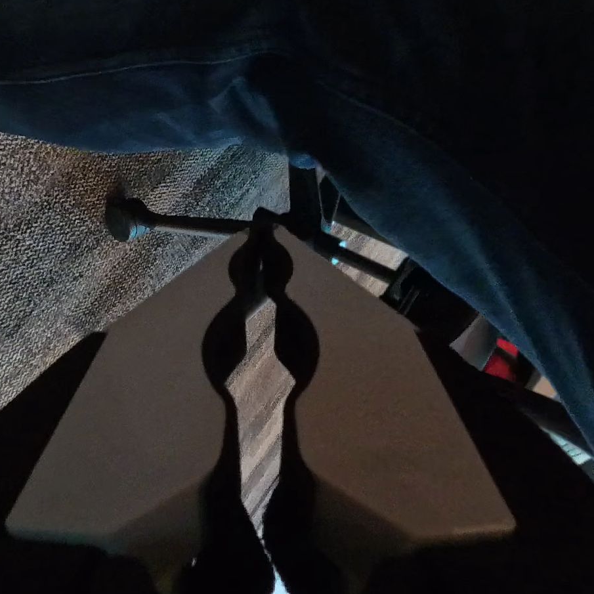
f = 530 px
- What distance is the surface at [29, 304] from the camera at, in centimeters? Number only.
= 75.6
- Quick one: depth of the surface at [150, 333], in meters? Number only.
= 0.094
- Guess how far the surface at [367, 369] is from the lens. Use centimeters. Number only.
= 8.8
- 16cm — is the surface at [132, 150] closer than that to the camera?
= no
